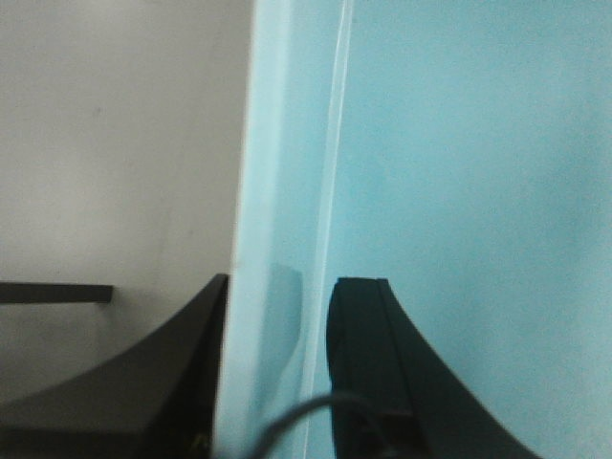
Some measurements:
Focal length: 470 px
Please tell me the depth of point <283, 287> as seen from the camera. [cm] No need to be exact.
13 cm
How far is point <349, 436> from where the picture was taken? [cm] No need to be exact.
7 cm
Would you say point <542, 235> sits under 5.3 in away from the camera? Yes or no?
No
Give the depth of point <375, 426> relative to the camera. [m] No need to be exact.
0.07 m
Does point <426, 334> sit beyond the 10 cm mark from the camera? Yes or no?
Yes
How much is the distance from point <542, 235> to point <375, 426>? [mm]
162 mm
